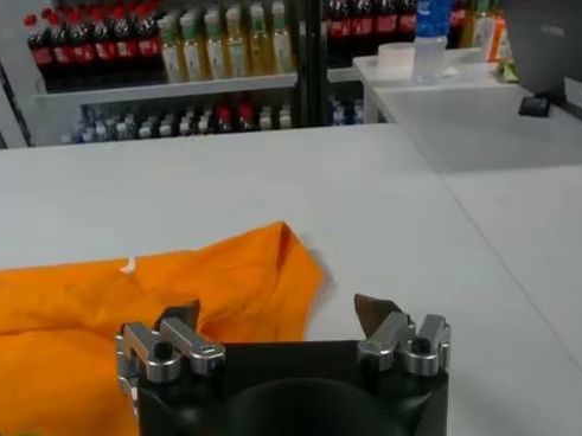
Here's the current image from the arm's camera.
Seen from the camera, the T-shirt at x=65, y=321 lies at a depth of 29.8 centimeters.
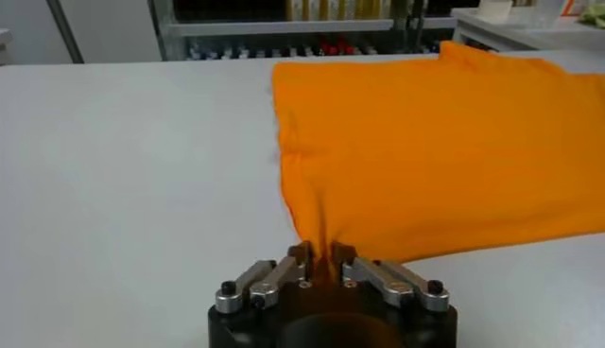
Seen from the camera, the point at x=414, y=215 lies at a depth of 27.2 centimeters.
